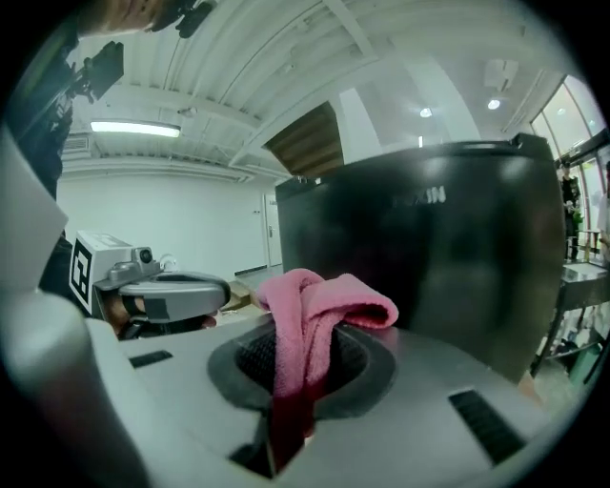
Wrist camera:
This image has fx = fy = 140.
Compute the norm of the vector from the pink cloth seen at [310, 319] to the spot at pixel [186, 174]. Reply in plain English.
A string stretched from the pink cloth seen at [310, 319] to the spot at pixel [186, 174] would measure 3.40 meters.
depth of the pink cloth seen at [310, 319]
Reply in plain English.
The pink cloth seen at [310, 319] lies at roughly 0.08 meters from the camera.
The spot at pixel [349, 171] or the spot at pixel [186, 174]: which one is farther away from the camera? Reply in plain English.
Of the spot at pixel [349, 171] and the spot at pixel [186, 174], the more remote from the camera is the spot at pixel [186, 174].
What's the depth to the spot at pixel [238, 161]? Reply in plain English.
Measured from the camera, the spot at pixel [238, 161] is 2.50 meters away.
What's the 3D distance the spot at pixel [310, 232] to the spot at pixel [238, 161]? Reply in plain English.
The segment joining the spot at pixel [310, 232] and the spot at pixel [238, 161] has a length of 3.02 meters.
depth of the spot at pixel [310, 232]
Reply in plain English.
By my estimate, the spot at pixel [310, 232] is 0.21 meters from the camera.
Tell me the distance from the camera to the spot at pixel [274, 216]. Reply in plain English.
Seen from the camera, the spot at pixel [274, 216] lies at a depth of 3.96 meters.
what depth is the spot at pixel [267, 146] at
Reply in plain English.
The depth of the spot at pixel [267, 146] is 2.22 meters.
